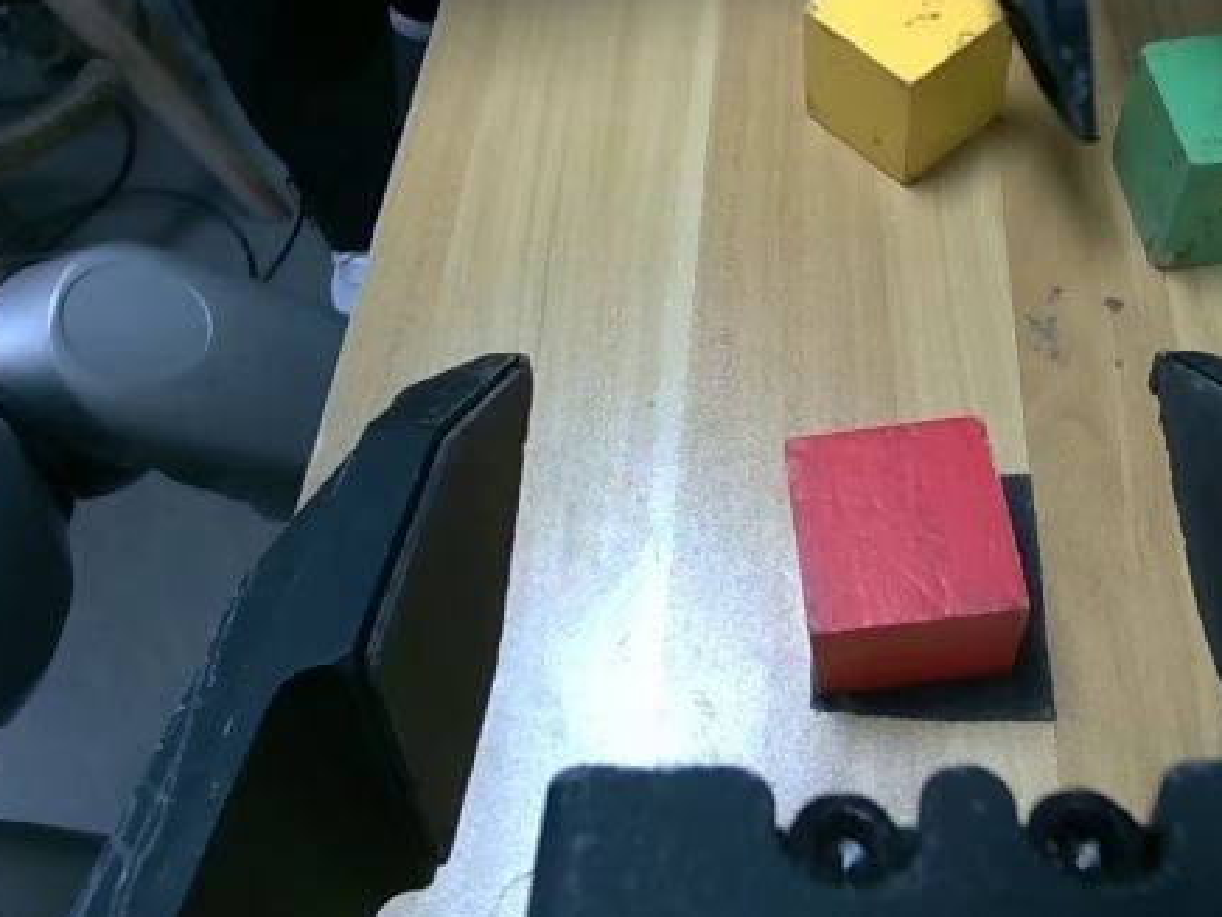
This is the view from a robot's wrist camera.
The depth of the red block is 7.7 inches.
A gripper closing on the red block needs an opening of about 1.5 inches.
